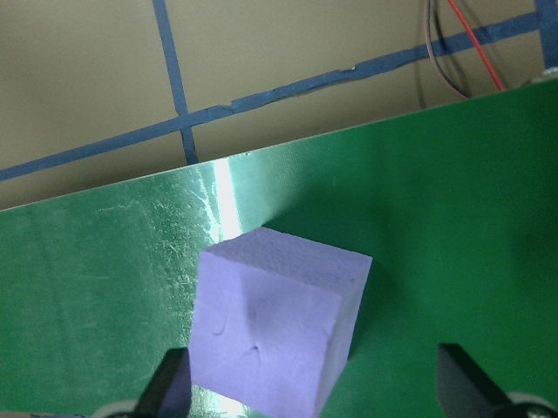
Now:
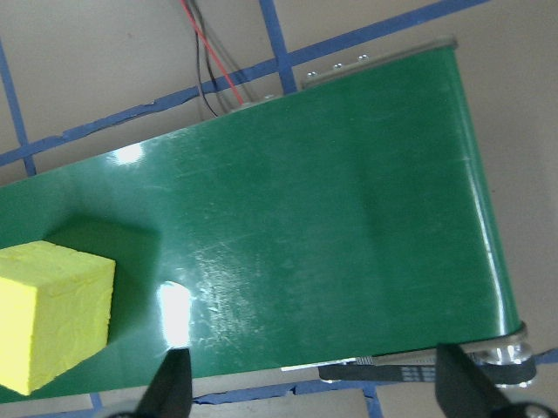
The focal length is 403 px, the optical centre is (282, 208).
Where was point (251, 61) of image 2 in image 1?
[500, 15]
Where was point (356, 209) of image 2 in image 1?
out of view
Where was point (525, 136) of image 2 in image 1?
out of view
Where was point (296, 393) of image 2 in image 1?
out of view
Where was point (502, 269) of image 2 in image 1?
out of view
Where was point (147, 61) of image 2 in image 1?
[350, 15]
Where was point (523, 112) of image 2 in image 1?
out of view
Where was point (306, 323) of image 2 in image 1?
out of view
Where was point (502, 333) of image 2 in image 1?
out of view
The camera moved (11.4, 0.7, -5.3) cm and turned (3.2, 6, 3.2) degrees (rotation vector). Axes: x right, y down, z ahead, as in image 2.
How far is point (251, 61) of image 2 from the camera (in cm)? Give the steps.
In image 1: (500, 15)
Lens distortion: small
With the camera's turn undone = (500, 15) rotated by (-3.2, -6, -3.2) degrees = (434, 40)
Shift in x = 434 - 251 = 183 px
Pixels from centre = 434 - 282 = 152 px
Depth = (focal length × move right - pixels from centre × move ahead) / shift = (403 × 11.4 - 152 × (-5.3)) / 183 = (4594.2 - (-805.6)) / 183 = 5399.8 / 183 = 29.5 cm
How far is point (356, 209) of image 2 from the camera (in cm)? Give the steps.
In image 1: out of view, so can't triangulate
Depth by eye ≈ 21.6 cm
